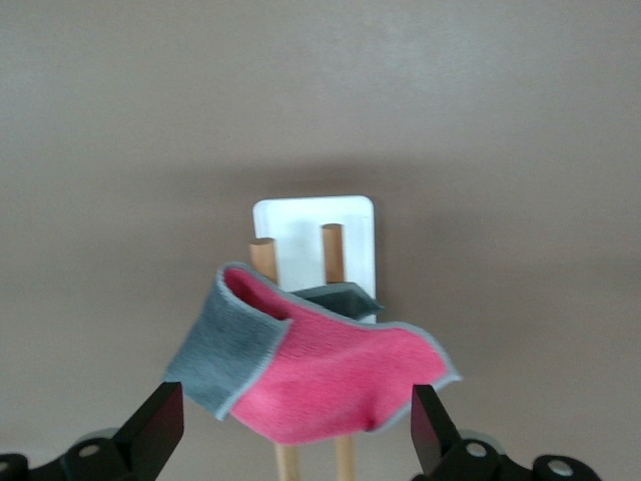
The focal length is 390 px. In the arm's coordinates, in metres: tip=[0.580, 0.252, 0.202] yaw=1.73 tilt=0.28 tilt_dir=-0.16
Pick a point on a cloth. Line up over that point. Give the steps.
Cloth: pixel (321, 376)
Spot straight below the gripper: (315, 312)
Error right in the picture ≈ 0.001 m
Error up in the picture ≈ -0.049 m
Picture right, in the arm's axes = (cos(yaw), sin(yaw)) = (cos(1.73), sin(1.73)) = (-0.159, 0.987)
Picture up, in the arm's axes = (-sin(yaw), cos(yaw)) = (-0.987, -0.159)
Move = error right × picture right + error up × picture up = 0.001 × (-0.159, 0.987) + (-0.049) × (-0.987, -0.159) = (0.048, 0.009) m
Target = tip + move = (0.580, 0.252) + (0.048, 0.009) = (0.628, 0.261) m
Length of the move = √(0.048² + 0.009²) = 0.049 m
Already lined up (within 0.02 m)? 0.049 ≥ 0.02, so no
